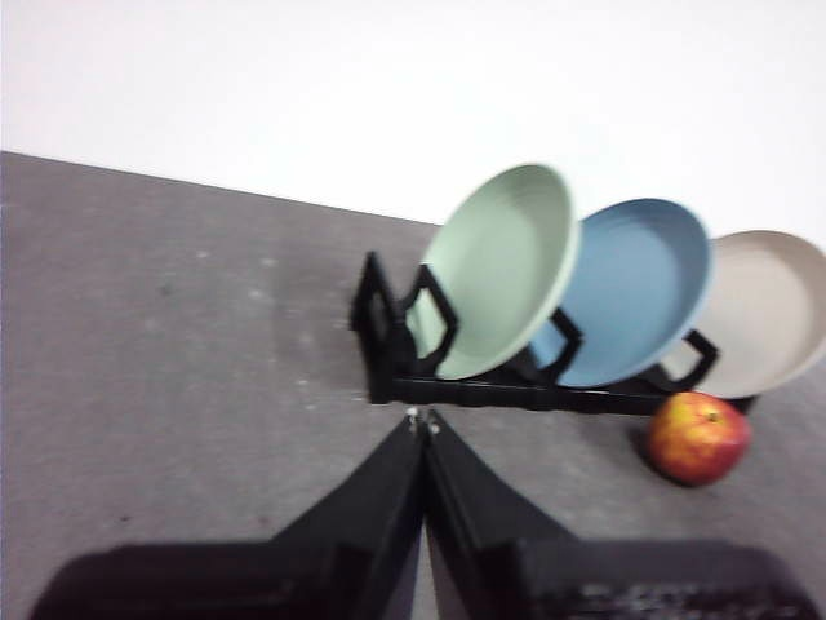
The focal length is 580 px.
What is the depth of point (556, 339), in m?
0.55
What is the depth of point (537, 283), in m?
0.47
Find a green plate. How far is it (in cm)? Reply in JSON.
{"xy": [500, 258], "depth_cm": 52.7}
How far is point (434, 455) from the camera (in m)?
0.11
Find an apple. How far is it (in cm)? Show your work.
Location: (698, 433)
Endpoints: (676, 479), (717, 398)
Apparent size = sqrt((717 - 676)**2 + (479 - 398)**2) = 91 px
Real size ~ 7.5 cm
Distance from the camera = focal length * real size / apparent size = 580 * 7.5 / 91 = 47.8 cm
